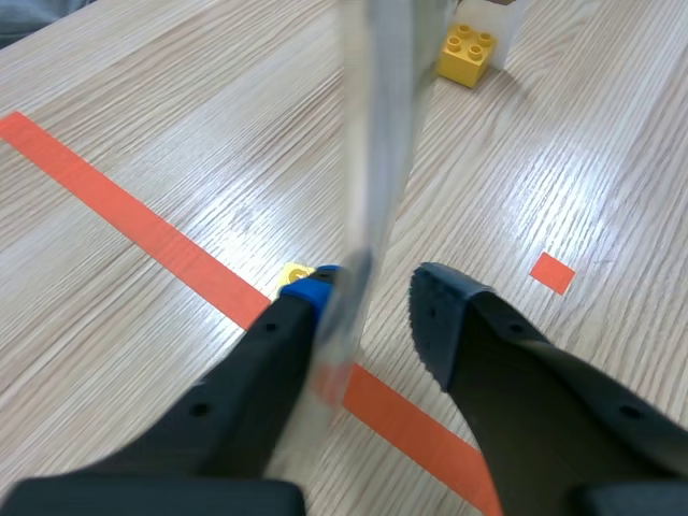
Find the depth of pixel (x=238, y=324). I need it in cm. That's 21.5 cm.
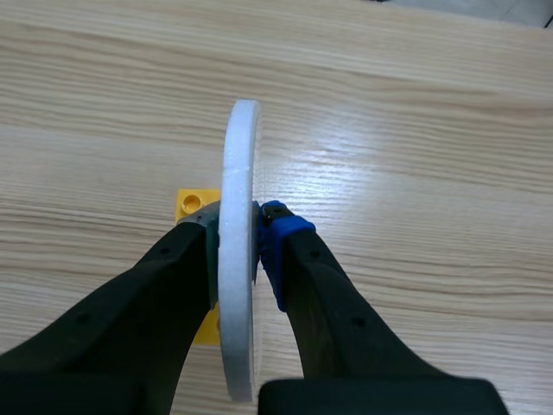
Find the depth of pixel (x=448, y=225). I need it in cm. That's 22.2 cm.
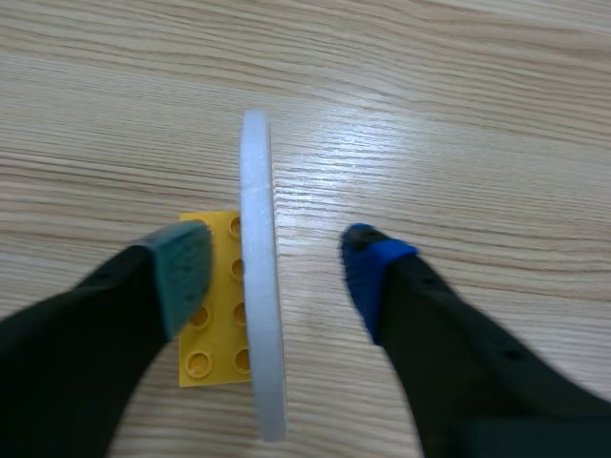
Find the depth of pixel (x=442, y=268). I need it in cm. That's 18.6 cm.
